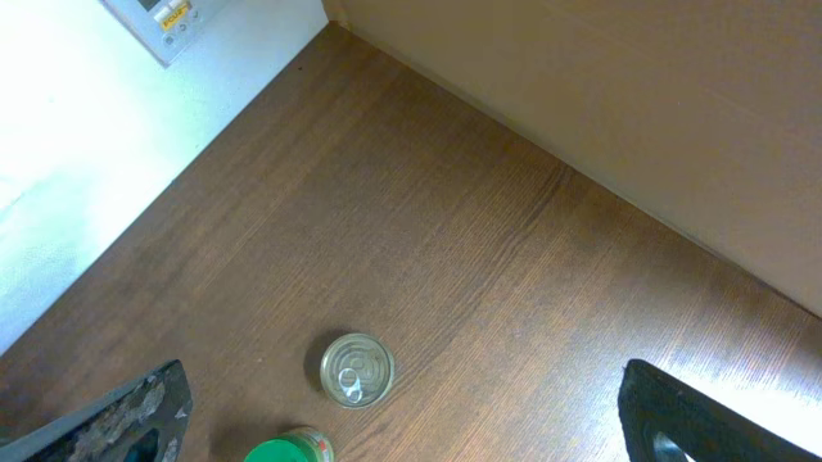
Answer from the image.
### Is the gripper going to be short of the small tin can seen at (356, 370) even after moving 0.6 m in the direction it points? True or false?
false

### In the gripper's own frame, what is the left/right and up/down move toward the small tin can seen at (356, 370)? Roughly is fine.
left 0.06 m, down 0.24 m

